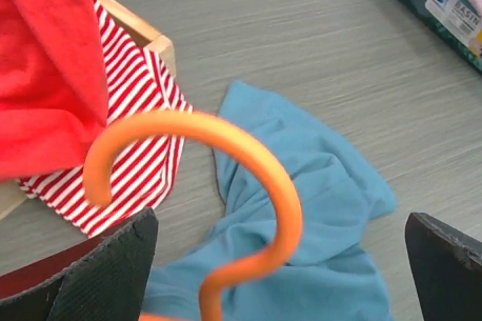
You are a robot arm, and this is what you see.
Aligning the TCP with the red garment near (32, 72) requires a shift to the left.
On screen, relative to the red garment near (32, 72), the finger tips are lower.
